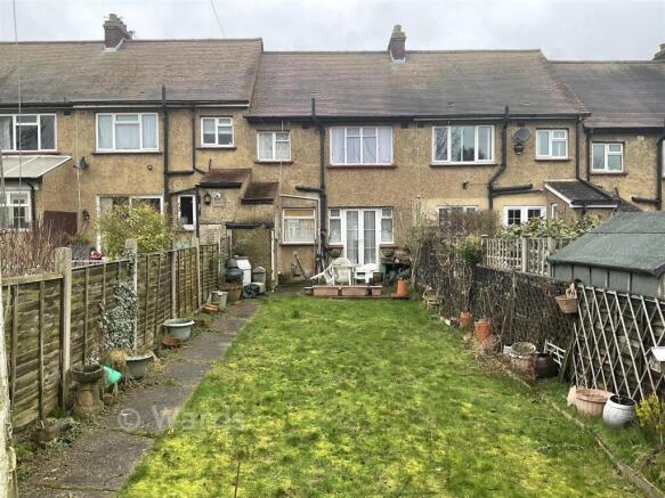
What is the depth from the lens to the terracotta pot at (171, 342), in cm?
835.0
